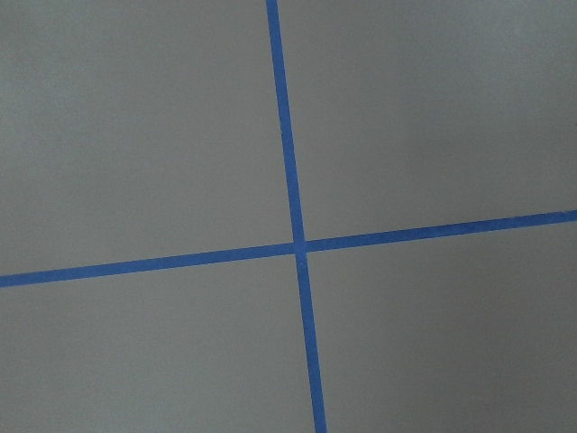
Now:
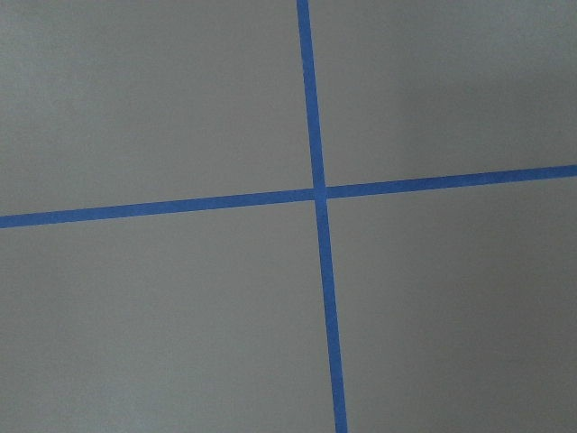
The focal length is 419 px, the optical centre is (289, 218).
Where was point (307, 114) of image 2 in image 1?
[287, 173]
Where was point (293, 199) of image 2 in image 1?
[275, 254]
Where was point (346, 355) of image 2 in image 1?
[329, 401]
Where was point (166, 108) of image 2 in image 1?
[156, 172]
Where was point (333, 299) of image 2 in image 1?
[315, 348]
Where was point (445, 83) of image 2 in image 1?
[415, 141]
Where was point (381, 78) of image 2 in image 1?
[355, 139]
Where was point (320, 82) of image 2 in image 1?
[298, 144]
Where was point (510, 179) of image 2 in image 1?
[480, 229]
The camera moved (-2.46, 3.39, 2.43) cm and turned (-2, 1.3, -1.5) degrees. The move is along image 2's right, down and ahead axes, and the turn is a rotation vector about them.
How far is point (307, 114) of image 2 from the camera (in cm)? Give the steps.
Match in image 1: (287, 173)
Lens distortion: small
Without the rotation = (287, 173) rotated by (2, -1.3, 1.5) degrees = (279, 158)
Parallax in y = 158 - 114 = 44 px
Pixels from centre = 158 - 218 = -60 px
Depth = (focal length * move down - pixels from centre * move ahead) / parallax = (419 * 3.39 - (-60) * 2.43) / 44 = (1420.41 - (-145.8)) / 44 = 1566.21 / 44 = 35.6 cm
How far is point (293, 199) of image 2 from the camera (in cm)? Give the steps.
Match in image 1: (275, 254)
Lens distortion: small
Without the rotation = (275, 254) rotated by (2, -1.3, 1.5) degrees = (265, 239)
Parallax in y = 239 - 199 = 40 px
Pixels from centre = 239 - 218 = 21 px
Depth = (focal length * move down - pixels from centre * move ahead) / parallax = (419 * 3.39 - 21 * 2.43) / 40 = (1420.41 - 51.03) / 40 = 1369.38 / 40 = 34.2 cm
